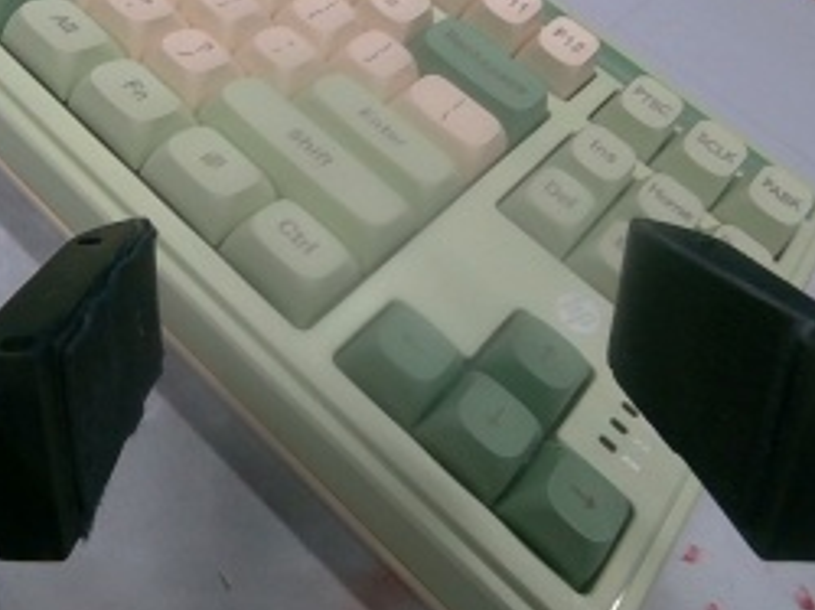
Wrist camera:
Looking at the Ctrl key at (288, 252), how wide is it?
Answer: Somewhere near 2.2 cm.
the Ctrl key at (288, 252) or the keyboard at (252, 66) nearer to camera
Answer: That would be the Ctrl key.
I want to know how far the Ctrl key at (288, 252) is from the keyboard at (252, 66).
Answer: That's roughly 5.3 cm.
